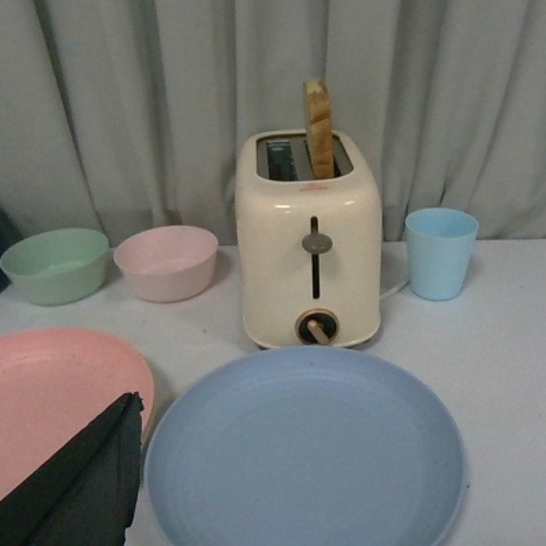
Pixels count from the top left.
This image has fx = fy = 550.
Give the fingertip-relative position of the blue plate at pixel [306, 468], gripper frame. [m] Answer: Left 0.002 m, down 0.255 m, forward 0.199 m
